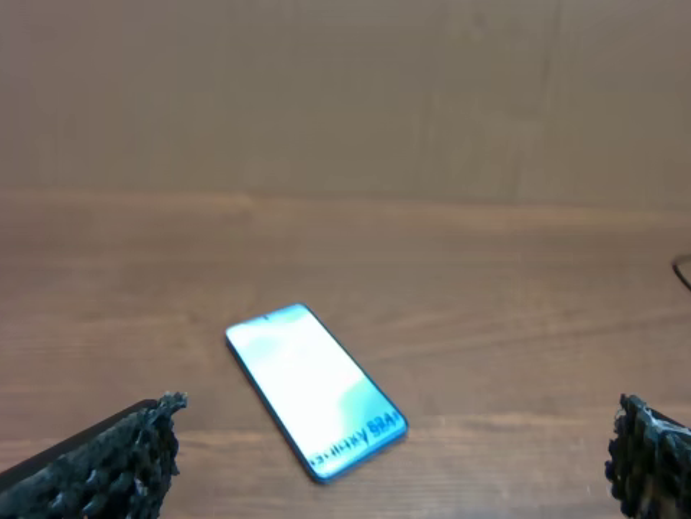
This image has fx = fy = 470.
The camera is separated from the phone by 32.2 centimeters.
The true width of the phone is 7.5 centimeters.
